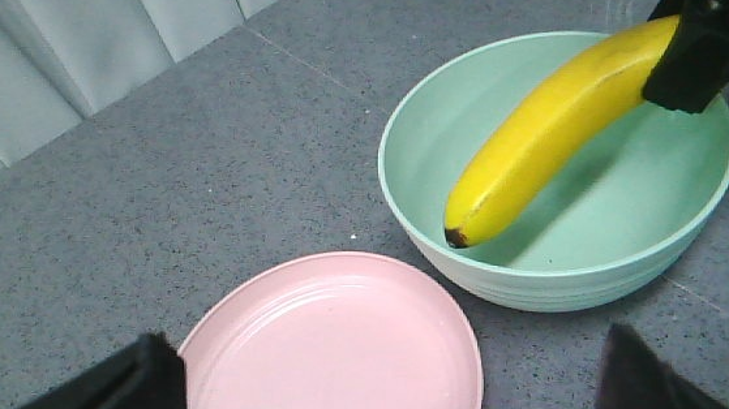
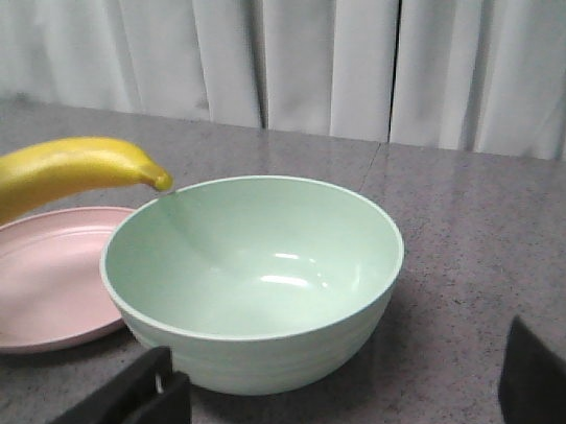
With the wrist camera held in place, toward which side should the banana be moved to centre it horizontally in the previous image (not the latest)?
Left.
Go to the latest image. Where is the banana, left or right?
Left.
